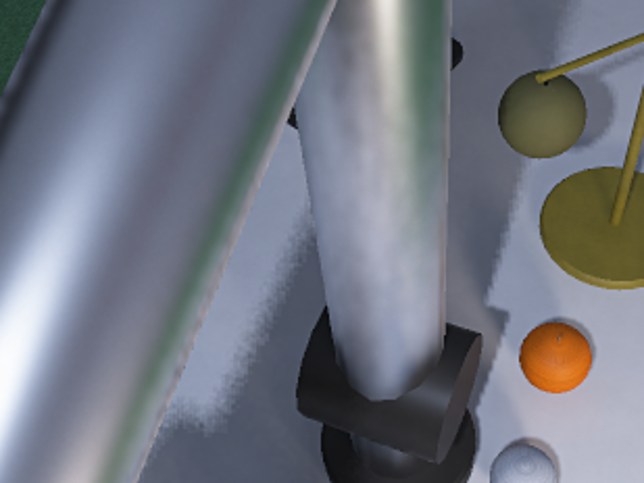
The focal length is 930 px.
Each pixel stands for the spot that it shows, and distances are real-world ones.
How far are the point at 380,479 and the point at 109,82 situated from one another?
594 millimetres

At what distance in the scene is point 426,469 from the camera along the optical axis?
0.78 m

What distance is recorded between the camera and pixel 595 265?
90.6 cm

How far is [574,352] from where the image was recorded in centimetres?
80.5

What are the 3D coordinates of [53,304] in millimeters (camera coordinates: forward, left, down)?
(241, 68, 16)

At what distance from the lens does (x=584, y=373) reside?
81.3 centimetres

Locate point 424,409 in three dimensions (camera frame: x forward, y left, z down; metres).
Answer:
(0.648, -0.072, 0.119)

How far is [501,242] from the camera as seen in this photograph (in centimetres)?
95.1

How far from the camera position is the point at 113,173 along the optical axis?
248mm

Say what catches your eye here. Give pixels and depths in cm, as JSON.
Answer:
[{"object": "ball", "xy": [524, 477], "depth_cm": 74.7}]

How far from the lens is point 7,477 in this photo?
0.23m

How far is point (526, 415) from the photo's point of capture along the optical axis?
83.7 centimetres
